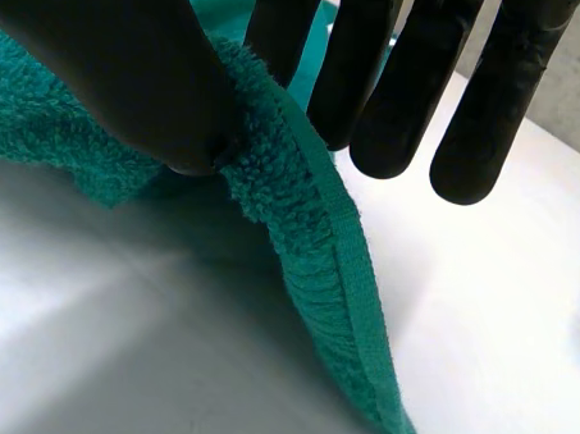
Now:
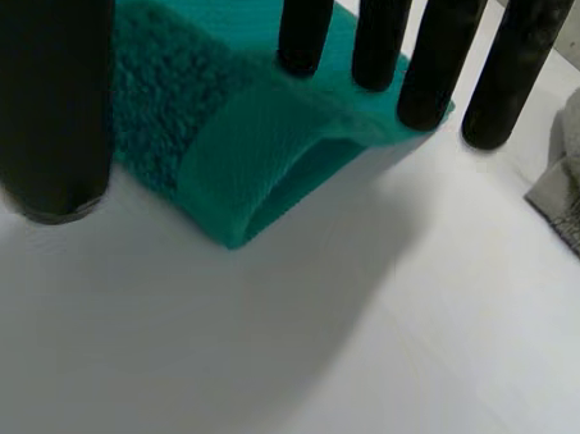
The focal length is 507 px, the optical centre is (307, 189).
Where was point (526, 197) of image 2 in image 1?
out of view
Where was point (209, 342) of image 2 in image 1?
out of view
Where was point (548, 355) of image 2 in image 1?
out of view
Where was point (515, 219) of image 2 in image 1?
out of view
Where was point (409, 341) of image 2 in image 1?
out of view
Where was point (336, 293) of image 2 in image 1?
out of view
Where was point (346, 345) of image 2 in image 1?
out of view
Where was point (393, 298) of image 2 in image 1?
out of view
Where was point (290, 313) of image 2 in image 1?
out of view
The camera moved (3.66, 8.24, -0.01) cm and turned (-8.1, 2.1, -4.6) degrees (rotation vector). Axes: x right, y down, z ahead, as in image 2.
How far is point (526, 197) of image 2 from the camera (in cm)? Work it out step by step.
In image 1: out of view, so can't triangulate
Estimated depth ~ 25.6 cm
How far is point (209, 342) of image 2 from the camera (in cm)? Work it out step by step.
In image 1: out of view, so can't triangulate
Estimated depth ~ 11.7 cm
